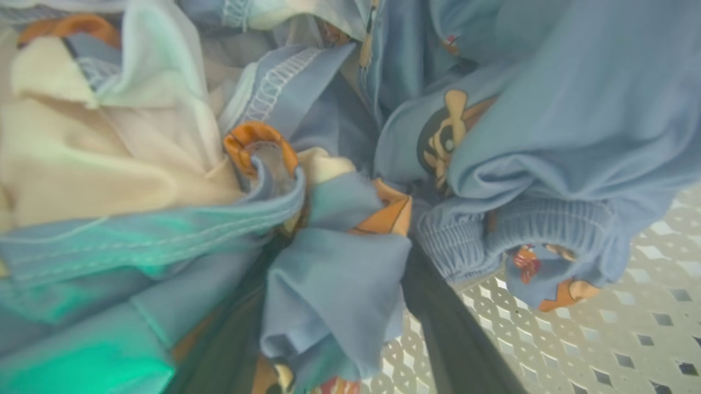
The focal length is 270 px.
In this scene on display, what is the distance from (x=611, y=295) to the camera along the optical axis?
0.14 m

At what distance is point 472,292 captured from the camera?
19.1cm

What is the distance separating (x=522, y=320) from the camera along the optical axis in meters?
0.17

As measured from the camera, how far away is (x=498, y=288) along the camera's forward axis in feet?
0.59
